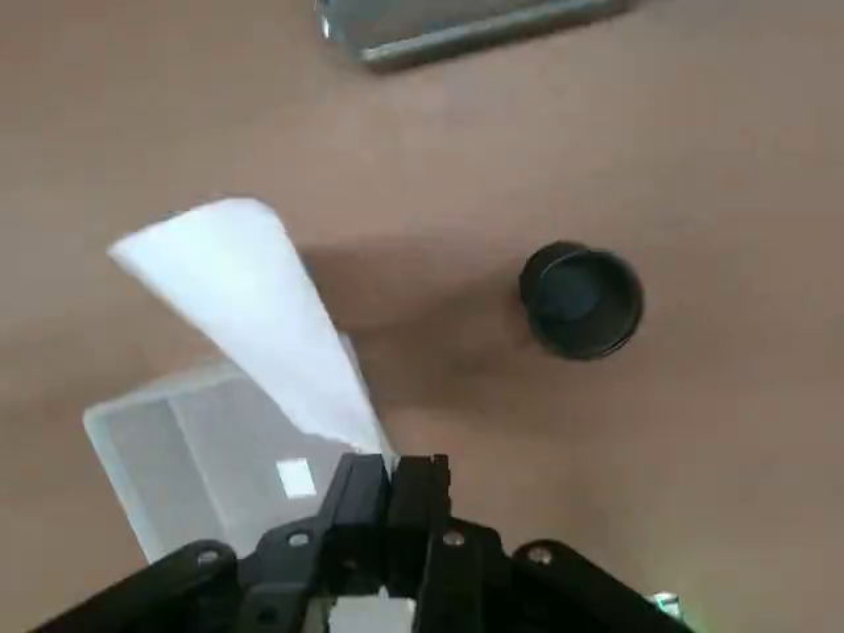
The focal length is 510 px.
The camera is 49.2 centimeters above the work surface.
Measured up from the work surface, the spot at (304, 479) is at 0.0 centimeters.
